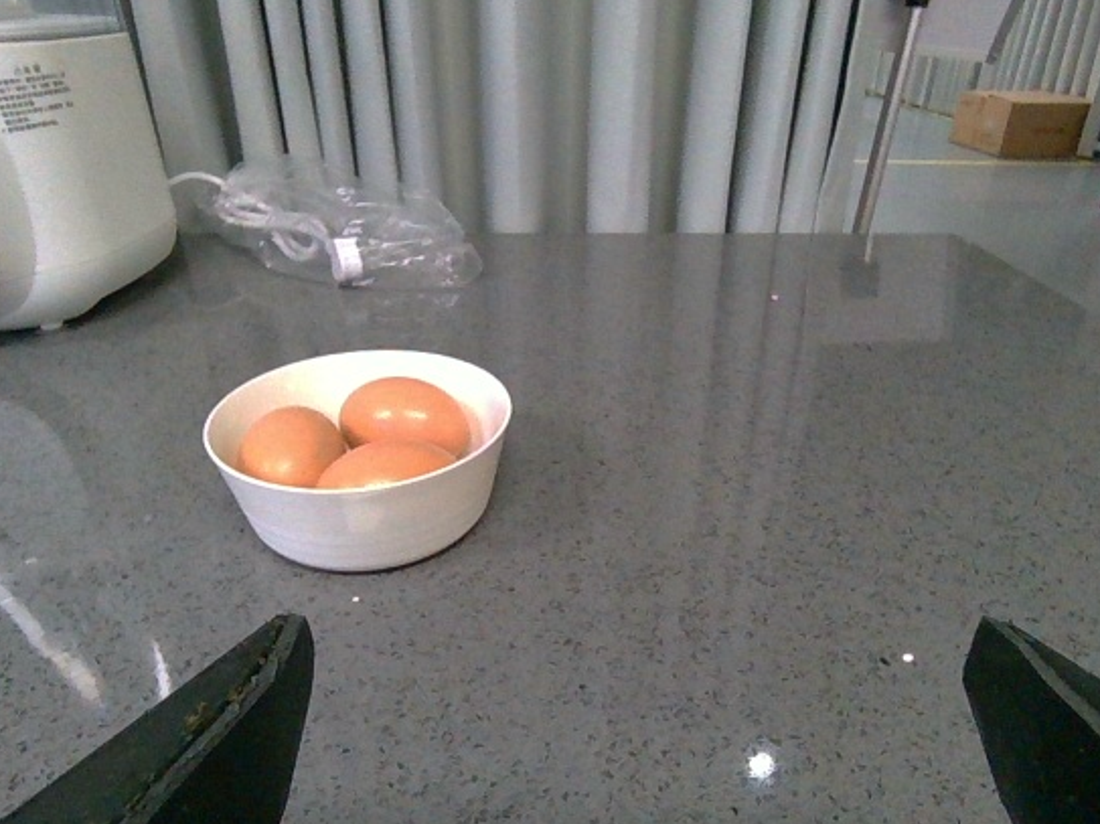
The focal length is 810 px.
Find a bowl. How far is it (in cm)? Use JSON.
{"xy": [349, 531], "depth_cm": 28.8}
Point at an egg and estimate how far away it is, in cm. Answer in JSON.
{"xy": [290, 442], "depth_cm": 31.4}
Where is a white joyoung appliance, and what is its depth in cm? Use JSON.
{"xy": [43, 209], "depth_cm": 47.2}
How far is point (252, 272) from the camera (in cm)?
63.8
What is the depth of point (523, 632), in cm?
28.5
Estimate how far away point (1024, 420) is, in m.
0.43
